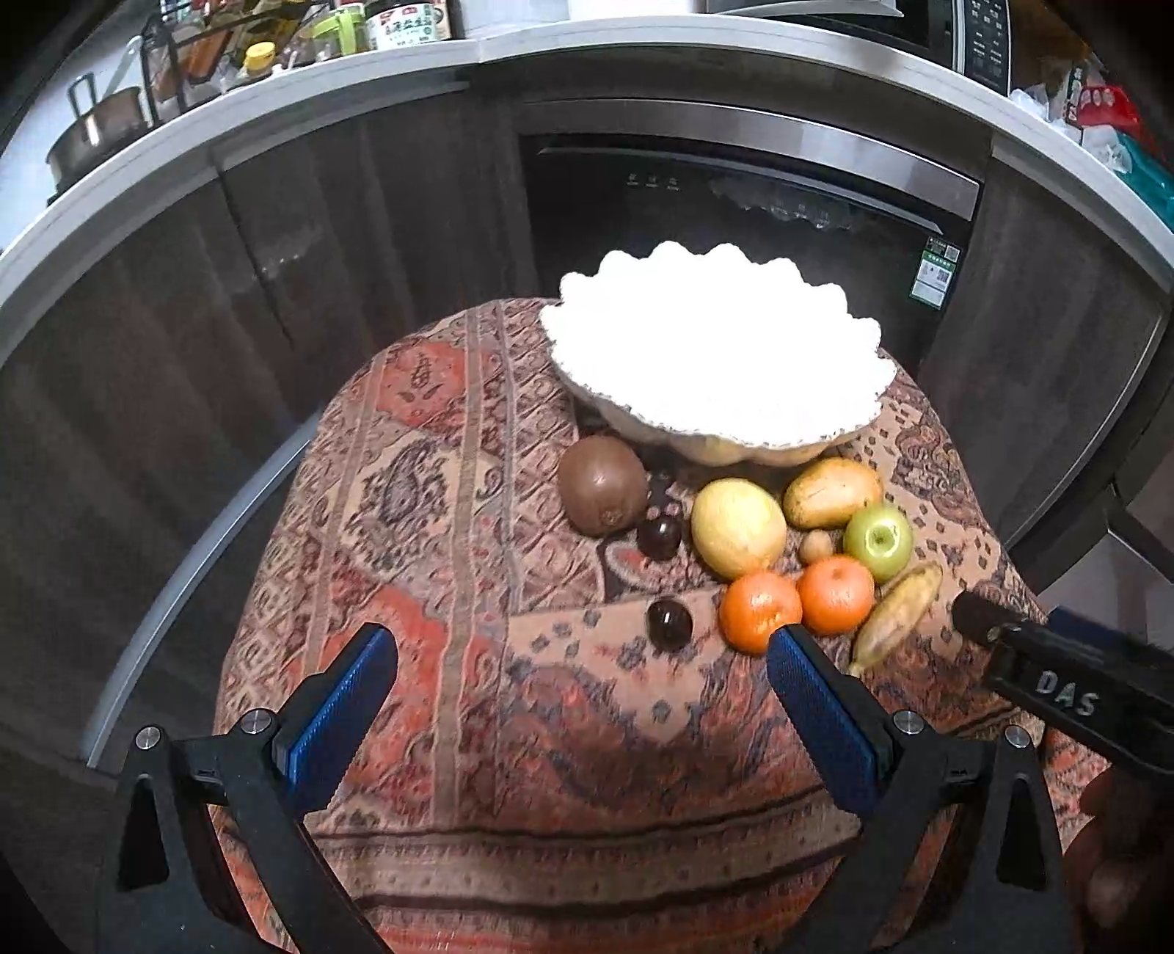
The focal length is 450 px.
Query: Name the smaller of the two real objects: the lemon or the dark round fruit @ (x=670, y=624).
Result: the dark round fruit
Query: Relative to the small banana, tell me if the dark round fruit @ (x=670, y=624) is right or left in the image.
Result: left
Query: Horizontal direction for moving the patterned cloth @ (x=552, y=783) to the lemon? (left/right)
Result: right
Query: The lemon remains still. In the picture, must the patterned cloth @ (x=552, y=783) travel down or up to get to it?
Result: up
